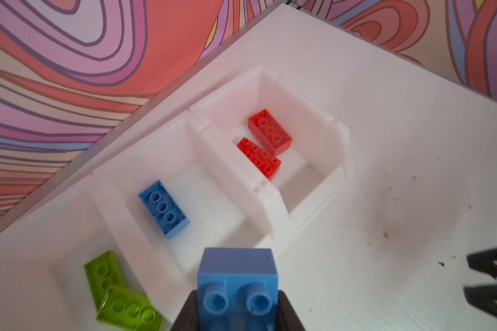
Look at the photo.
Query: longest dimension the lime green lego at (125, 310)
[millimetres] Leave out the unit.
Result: 64
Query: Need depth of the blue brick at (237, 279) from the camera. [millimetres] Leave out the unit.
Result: 76
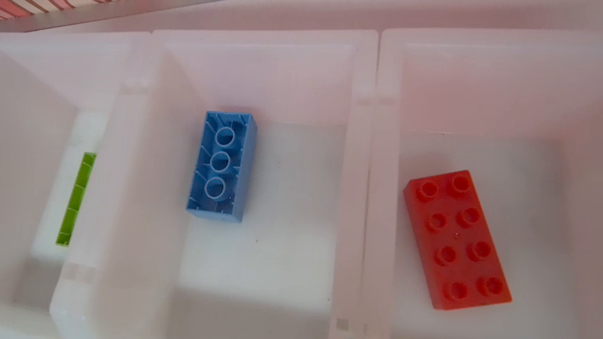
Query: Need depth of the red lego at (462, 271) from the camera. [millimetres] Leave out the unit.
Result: 172
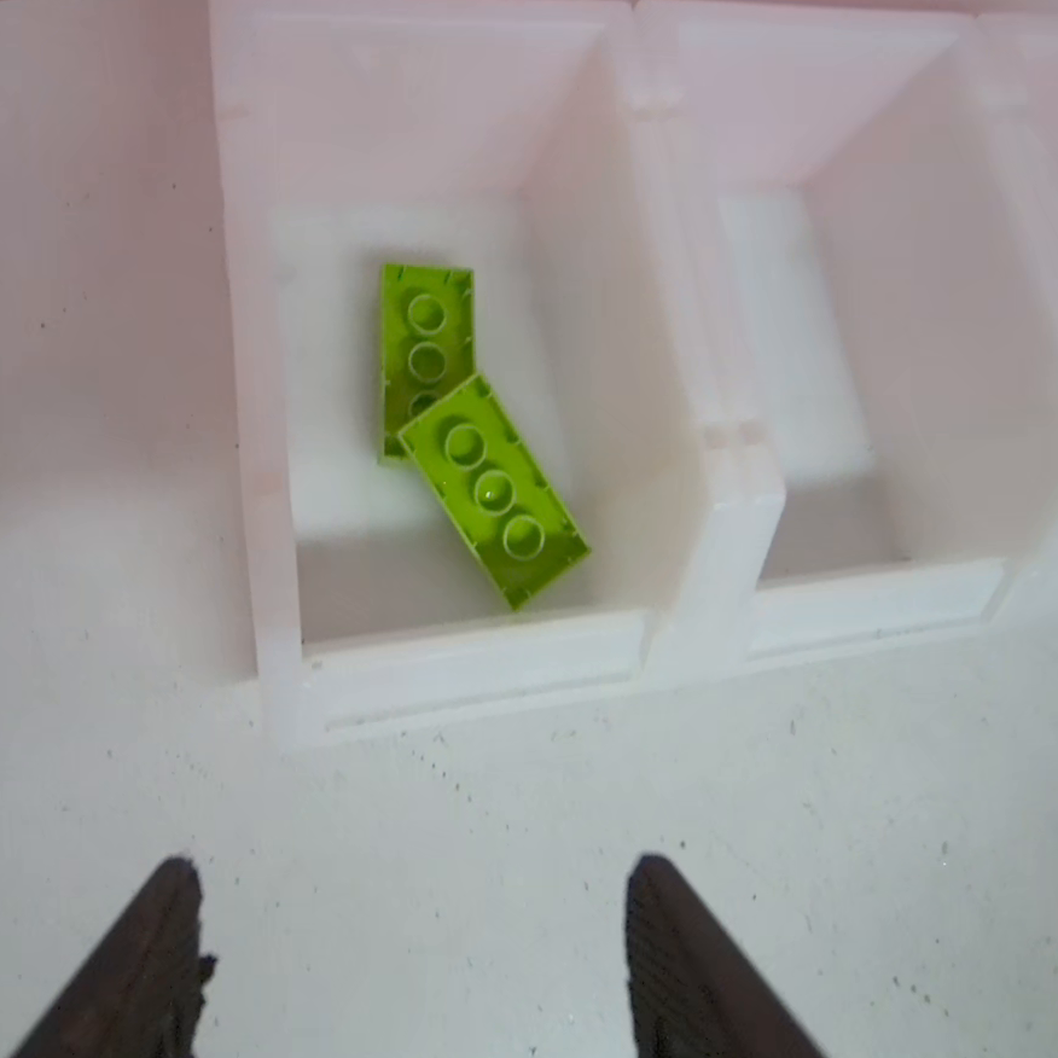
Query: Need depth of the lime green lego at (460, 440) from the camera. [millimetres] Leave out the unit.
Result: 252
